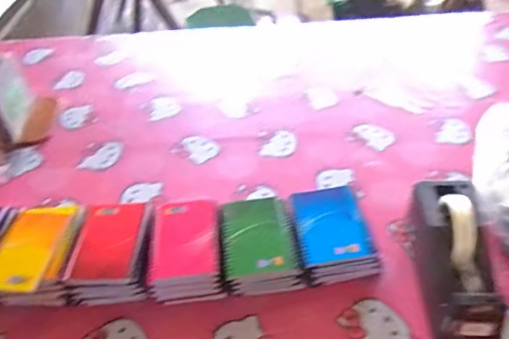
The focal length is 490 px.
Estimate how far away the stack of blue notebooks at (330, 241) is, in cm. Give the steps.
Endpoints: (325, 188), (345, 281)
True span: about 13.4 cm
Apparent span = sqrt((345 - 325)^2 + (281 - 188)^2) = 95 px
Distance = focal length * true span / apparent span = 490 * 13.4 / 95 = 69.1 cm
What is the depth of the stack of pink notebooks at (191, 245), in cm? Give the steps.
Endpoints: (186, 201), (186, 302)
True span: about 14.1 cm
Apparent span = 302 - 201 = 101 px
Distance = focal length * true span / apparent span = 490 * 14.1 / 101 = 68.4 cm
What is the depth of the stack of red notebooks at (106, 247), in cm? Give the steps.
Endpoints: (106, 205), (106, 304)
True span: about 13.9 cm
Apparent span = 304 - 205 = 99 px
Distance = focal length * true span / apparent span = 490 * 13.9 / 99 = 68.8 cm
